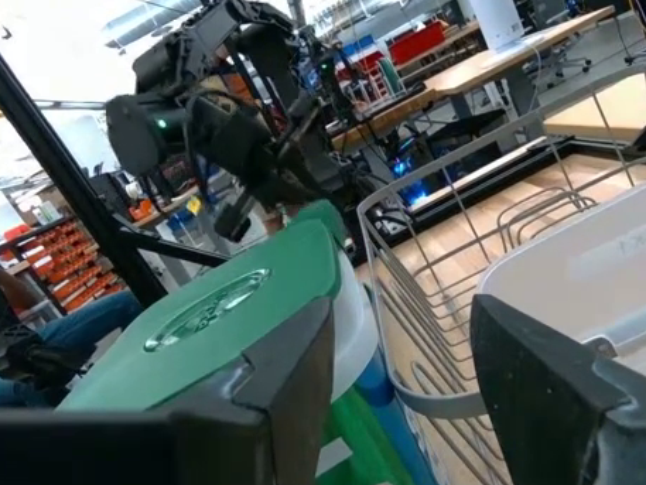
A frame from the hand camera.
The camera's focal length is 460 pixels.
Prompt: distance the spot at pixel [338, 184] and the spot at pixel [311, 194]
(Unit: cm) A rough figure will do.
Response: Roughly 23 centimeters.

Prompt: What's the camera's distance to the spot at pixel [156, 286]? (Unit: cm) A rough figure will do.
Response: It's 80 centimeters away.

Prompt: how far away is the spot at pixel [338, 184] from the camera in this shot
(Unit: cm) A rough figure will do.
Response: The spot at pixel [338, 184] sits about 72 centimeters away.

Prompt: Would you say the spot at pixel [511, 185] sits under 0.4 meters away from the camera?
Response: nope

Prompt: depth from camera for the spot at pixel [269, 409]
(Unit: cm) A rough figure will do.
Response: I'd say 6 centimeters.

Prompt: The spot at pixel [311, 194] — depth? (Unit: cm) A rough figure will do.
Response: Estimated at 50 centimeters.

